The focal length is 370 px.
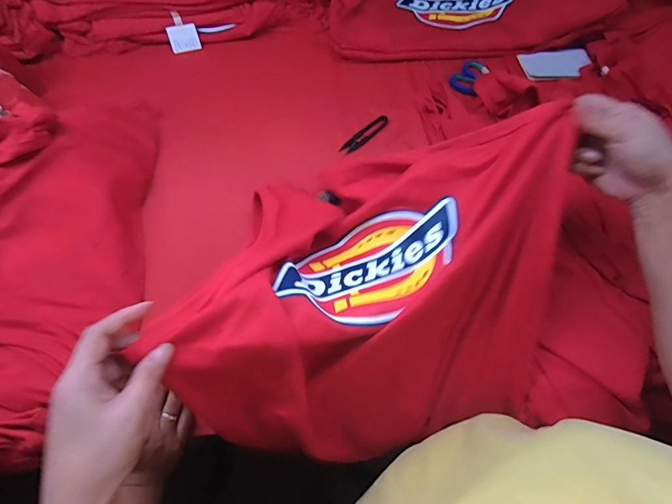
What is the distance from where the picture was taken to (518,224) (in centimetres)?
38.2

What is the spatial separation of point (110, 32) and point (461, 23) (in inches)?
26.03

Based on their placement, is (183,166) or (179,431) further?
(183,166)

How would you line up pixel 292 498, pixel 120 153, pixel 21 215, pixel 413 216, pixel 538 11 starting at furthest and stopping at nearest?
pixel 292 498 > pixel 538 11 > pixel 120 153 > pixel 21 215 > pixel 413 216

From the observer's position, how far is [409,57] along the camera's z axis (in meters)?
0.680

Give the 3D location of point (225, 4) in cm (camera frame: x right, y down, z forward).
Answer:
(-20.1, -45.2, 67.6)

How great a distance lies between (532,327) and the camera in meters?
0.424

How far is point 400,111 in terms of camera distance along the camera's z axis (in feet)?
2.069

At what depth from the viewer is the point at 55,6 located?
653 mm

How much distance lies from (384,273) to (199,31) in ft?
2.099

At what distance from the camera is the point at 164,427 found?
0.416 metres

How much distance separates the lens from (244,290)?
1.111 ft

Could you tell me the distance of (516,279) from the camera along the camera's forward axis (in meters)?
0.404

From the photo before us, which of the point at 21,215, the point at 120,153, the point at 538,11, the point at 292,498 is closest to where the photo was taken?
the point at 21,215

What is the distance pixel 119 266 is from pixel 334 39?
20.84 inches

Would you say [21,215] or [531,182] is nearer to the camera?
[531,182]

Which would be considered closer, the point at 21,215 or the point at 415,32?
the point at 21,215

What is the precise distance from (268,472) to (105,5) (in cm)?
110.7

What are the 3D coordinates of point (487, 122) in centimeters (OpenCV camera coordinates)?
(22.4, -19.1, 54.8)

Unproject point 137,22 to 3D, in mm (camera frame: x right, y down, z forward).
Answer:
(-369, -427, 690)

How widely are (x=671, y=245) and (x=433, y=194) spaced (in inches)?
8.49

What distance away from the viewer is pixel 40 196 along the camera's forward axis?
0.472 metres

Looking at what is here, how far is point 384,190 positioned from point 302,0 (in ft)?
1.573
